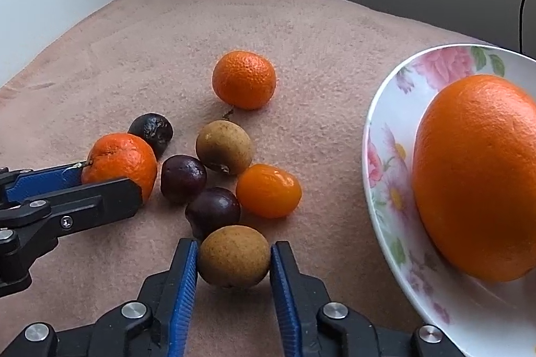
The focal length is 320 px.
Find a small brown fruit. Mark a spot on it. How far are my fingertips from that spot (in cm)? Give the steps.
Where the fingertips would meet: pixel (232, 256), depth ≈ 12.9 cm
Small brown fruit: pixel (223, 143), depth ≈ 15.4 cm
Forward = object depth - fingertip depth = 15.4 - 12.9 = 2.5 cm
Right of the fingertips ≈ -0.4 cm
Down from the fingertips ≈ -4.8 cm
Distance = √(forward² + right² + down²) = √(2.5² + (-0.4)² + (-4.8)²) = 5.4 cm
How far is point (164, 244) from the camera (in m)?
0.149
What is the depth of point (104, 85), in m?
0.252
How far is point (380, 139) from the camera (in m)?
0.123
